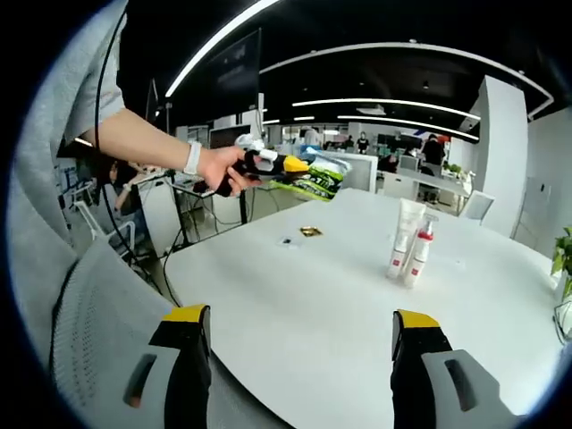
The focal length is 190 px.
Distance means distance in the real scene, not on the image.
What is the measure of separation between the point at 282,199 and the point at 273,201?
190mm

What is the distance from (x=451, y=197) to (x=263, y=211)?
4.27 meters

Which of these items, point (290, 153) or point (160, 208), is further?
point (290, 153)

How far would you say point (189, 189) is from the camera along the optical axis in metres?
0.67

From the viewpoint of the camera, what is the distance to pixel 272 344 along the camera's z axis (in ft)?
0.84

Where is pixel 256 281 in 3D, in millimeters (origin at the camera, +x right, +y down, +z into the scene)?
(-90, 127, 397)

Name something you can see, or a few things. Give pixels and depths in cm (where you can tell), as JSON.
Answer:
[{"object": "green packet", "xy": [318, 183], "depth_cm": 32.5}, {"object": "white table", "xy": [295, 286], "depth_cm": 38.8}, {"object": "potted plant", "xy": [563, 256]}, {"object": "white tube", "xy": [404, 235], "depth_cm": 36.4}, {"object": "small gold sachet", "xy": [310, 231], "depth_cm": 62.5}, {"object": "red label", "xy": [415, 272], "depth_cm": 34.1}]

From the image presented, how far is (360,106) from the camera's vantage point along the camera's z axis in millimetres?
4476

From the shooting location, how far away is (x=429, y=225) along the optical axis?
33.3cm

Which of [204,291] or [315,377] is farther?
[204,291]

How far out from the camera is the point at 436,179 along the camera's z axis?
244.9 cm

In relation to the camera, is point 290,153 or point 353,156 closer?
point 353,156

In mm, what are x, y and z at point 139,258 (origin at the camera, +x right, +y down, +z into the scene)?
(-1560, 340, 1356)

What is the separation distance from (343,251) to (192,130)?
18.553 feet

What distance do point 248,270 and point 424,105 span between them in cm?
538.2

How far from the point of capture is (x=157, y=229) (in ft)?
4.84

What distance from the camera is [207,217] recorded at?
6.991ft

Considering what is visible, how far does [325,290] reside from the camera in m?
0.38
